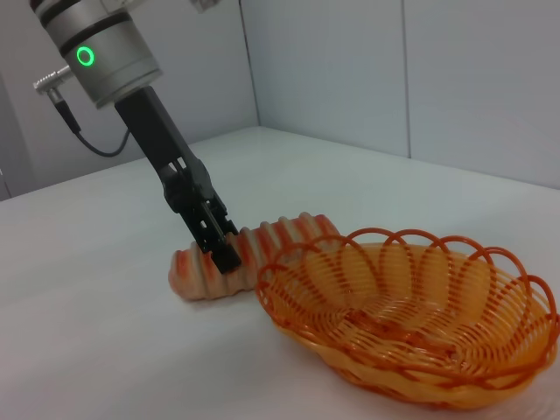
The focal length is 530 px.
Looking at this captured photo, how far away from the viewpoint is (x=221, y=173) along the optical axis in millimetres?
776

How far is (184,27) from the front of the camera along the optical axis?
0.93 m

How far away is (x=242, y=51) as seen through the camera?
99.4 centimetres

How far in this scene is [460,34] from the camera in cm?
56.7

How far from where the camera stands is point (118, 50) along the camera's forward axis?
0.37 metres

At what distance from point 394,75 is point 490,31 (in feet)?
0.50

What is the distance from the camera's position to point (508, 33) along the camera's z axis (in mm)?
520

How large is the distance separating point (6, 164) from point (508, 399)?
2.887 ft

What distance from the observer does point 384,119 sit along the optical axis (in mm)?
715

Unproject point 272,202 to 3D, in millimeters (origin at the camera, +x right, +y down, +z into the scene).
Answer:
(-16, -10, 631)

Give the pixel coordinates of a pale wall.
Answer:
[394,71]

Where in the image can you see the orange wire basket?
(411, 325)

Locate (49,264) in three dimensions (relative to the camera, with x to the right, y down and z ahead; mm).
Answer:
(-249, 56, 563)

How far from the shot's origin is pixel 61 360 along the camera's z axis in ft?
1.30

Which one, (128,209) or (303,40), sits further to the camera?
(303,40)

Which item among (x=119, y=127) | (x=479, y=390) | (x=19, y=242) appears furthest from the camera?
(x=119, y=127)

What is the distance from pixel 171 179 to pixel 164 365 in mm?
133

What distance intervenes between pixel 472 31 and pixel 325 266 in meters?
0.32

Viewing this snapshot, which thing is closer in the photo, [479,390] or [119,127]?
[479,390]
